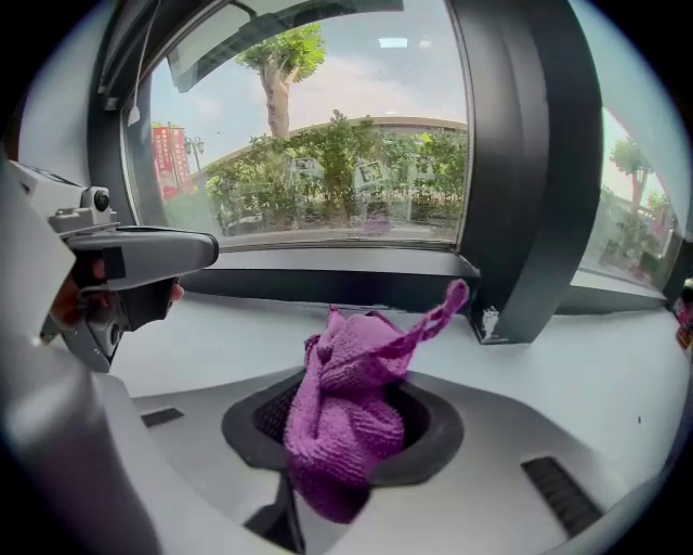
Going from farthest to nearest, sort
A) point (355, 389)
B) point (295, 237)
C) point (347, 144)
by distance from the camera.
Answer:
point (295, 237) → point (347, 144) → point (355, 389)

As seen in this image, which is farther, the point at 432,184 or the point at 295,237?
the point at 295,237

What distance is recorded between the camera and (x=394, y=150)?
0.17 metres

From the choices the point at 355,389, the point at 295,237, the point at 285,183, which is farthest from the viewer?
the point at 295,237

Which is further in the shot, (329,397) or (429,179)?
(429,179)

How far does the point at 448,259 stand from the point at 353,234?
138 millimetres

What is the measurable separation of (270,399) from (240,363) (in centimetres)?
11.8

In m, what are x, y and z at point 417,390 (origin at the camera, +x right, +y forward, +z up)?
(0.033, 0.065, -0.050)

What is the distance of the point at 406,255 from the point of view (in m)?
0.20

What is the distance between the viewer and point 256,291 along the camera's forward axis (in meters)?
0.22

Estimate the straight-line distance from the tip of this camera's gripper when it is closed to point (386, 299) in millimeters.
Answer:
100

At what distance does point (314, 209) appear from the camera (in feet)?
0.77

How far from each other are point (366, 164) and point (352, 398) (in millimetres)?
244

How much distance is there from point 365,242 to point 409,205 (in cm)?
8.2

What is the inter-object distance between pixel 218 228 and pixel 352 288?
1.064 feet

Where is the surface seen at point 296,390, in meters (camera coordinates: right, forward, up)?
(-0.027, 0.076, -0.058)

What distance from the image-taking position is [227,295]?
0.25 meters

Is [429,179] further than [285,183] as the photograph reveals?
No

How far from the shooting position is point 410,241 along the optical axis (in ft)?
0.73

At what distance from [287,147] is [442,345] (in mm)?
319

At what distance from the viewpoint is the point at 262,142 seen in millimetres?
190

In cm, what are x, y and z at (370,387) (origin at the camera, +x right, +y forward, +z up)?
(1.2, 7.2, -5.2)

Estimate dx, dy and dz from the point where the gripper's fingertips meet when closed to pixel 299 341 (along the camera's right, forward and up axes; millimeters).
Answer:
(-43, 58, -10)

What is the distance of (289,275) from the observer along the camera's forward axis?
0.643 ft

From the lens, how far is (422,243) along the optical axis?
0.704ft

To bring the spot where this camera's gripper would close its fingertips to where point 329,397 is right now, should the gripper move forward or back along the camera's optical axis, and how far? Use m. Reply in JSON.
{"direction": "back", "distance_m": 0.032}

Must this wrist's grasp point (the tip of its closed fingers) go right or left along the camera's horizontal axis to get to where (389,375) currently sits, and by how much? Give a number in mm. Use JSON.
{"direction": "right", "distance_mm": 27}
